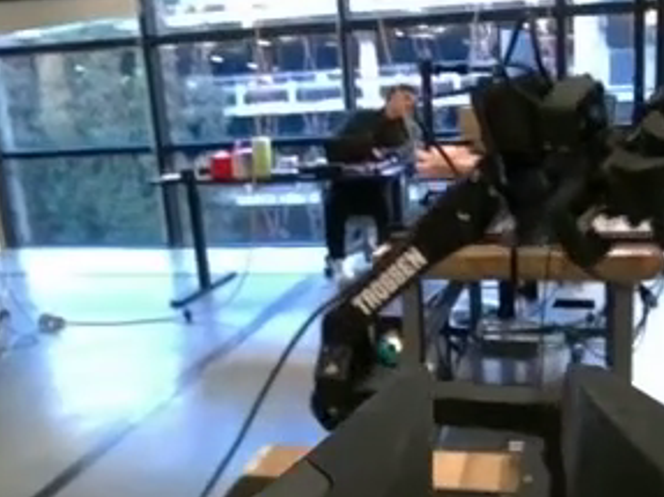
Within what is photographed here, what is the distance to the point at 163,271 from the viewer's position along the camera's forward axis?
531.5 cm

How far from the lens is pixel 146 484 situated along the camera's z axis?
2.579m

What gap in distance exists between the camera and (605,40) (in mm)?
4406

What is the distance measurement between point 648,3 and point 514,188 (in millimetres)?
4290

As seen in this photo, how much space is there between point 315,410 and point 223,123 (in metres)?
4.524

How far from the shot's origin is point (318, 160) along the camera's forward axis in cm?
486.6

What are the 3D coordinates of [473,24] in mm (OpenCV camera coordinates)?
(889, -1401, 4633)

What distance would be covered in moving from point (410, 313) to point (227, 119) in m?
3.299

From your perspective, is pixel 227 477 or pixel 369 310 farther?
pixel 227 477

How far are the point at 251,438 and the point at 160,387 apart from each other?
75.5cm

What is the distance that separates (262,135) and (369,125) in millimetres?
850

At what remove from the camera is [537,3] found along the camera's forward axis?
4.498 metres

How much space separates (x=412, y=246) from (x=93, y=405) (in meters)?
2.853

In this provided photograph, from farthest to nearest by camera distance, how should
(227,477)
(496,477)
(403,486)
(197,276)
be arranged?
(197,276) > (227,477) > (496,477) > (403,486)

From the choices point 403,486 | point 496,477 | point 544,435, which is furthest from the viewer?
point 496,477

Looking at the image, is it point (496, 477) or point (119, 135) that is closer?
point (496, 477)

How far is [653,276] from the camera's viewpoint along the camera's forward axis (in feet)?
6.046

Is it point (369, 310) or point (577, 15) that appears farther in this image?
point (577, 15)

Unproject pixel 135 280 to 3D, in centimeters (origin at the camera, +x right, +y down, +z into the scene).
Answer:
(-129.0, 22.0, 522.4)

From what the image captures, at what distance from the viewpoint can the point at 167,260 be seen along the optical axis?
17.498ft

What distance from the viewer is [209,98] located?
5.144 m

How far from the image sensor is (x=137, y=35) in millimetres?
5160

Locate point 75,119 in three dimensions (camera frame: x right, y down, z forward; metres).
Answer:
(-1.711, -0.875, 5.362)
